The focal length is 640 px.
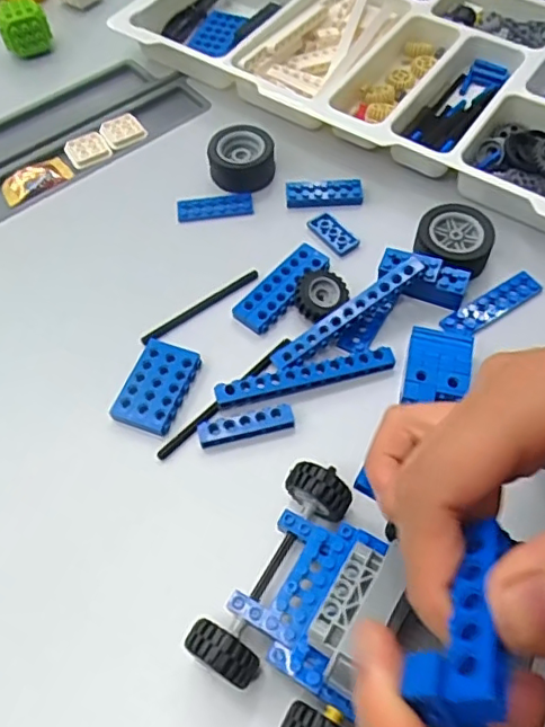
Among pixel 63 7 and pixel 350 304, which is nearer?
pixel 350 304

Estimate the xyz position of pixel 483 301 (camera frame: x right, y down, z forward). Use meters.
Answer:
(0.120, -0.035, 0.364)

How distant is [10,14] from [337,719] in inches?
19.99

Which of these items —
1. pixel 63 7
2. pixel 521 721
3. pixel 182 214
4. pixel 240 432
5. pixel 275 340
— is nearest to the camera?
pixel 521 721

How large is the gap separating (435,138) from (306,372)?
7.50 inches

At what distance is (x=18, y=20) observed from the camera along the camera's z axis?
468 millimetres

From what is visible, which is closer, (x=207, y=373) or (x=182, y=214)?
(x=207, y=373)

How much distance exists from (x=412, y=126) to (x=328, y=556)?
277 mm

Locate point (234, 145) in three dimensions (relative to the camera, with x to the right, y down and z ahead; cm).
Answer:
(-2.5, -14.2, 41.2)

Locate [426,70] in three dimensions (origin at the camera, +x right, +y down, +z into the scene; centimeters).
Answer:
(11.1, -21.1, 45.2)

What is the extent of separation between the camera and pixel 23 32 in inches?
18.68

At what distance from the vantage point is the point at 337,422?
13.18 inches

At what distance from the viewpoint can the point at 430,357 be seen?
330mm

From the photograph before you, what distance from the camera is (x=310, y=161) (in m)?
0.432

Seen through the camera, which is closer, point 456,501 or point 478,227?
point 456,501

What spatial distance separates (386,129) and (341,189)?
4.6 centimetres

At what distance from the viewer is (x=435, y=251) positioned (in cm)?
36.2

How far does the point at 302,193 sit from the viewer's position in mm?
400

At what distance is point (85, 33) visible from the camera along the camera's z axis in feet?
1.656

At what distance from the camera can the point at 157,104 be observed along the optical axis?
0.466 meters

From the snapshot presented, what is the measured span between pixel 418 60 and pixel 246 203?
0.176 meters

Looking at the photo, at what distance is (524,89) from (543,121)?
0.078 feet

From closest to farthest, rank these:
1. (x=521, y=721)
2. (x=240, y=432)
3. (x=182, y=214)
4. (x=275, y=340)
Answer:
(x=521, y=721)
(x=240, y=432)
(x=275, y=340)
(x=182, y=214)
